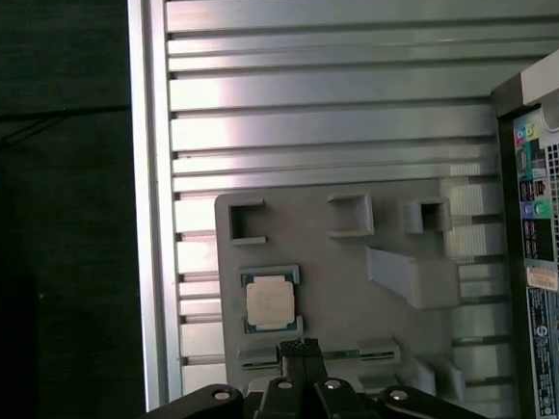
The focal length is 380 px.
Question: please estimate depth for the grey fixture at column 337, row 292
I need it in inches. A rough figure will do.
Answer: That's 14 inches.

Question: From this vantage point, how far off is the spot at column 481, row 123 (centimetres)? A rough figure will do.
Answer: Estimated at 38 centimetres.

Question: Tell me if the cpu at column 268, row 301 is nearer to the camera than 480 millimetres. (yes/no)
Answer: yes

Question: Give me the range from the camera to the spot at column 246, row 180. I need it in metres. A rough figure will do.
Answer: About 0.37 metres.

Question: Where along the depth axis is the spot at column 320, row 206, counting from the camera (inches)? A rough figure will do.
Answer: I'd estimate 14 inches.

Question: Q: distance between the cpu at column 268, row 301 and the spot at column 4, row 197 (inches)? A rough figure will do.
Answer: Estimated: 48 inches.

